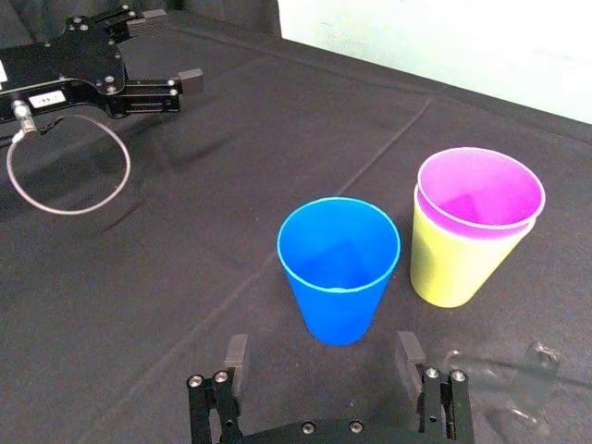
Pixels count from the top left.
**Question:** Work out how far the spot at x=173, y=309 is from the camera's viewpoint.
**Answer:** 26.3 cm

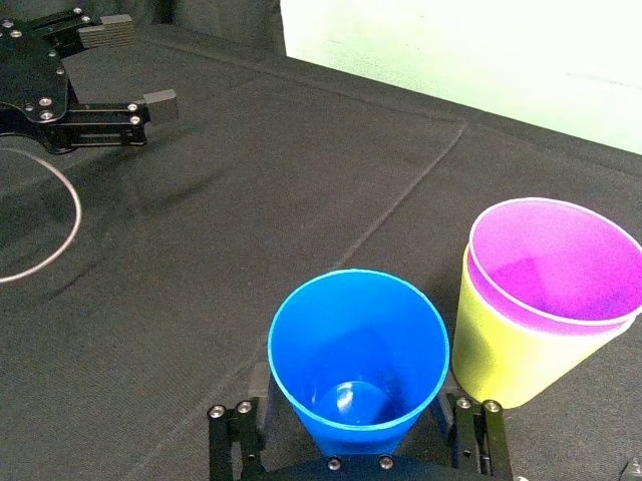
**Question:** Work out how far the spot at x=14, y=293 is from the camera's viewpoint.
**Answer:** 26.6 cm

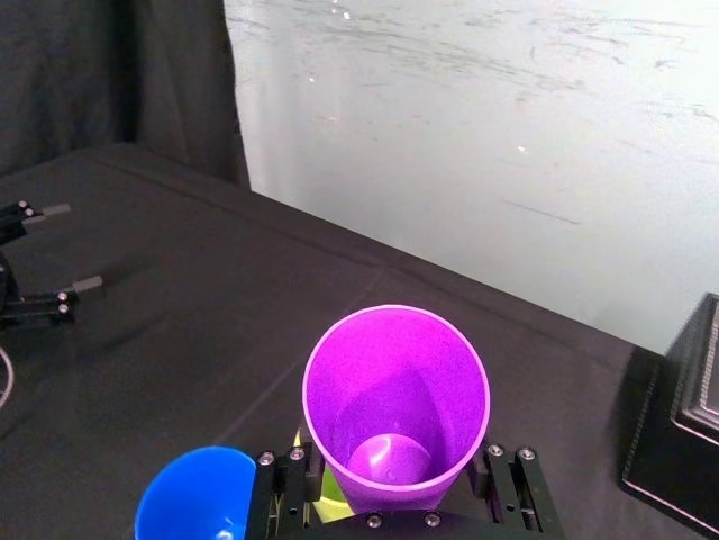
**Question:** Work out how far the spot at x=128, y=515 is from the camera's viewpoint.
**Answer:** 29.2 cm

